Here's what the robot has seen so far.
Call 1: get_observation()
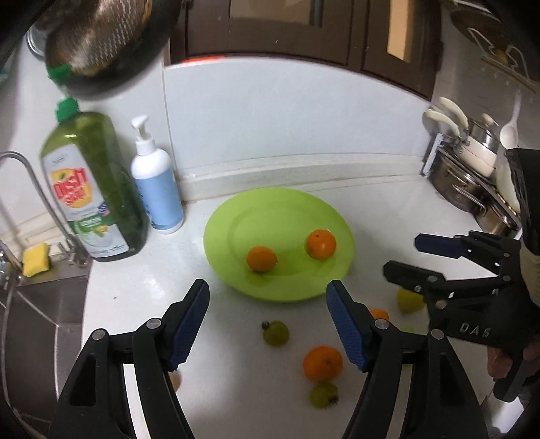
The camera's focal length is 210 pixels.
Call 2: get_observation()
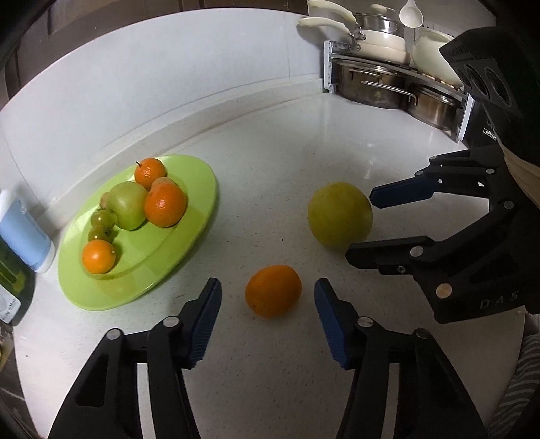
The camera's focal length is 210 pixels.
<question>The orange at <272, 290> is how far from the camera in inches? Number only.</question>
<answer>4.6</answer>
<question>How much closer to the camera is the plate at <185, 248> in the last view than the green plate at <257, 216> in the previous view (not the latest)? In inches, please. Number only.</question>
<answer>7.6</answer>
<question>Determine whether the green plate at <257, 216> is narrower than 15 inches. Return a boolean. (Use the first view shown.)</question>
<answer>True</answer>
